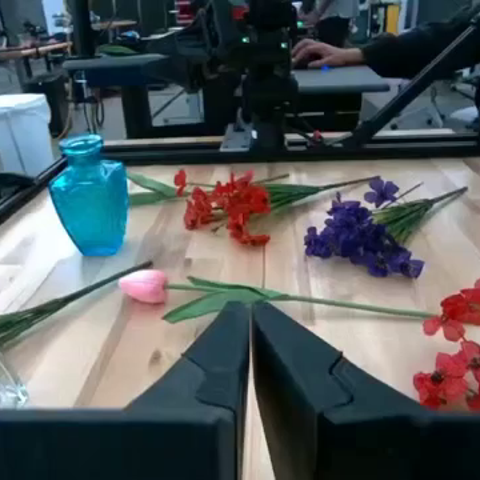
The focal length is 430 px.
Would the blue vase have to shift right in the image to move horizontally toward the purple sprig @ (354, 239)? yes
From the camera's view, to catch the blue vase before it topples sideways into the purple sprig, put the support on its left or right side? right
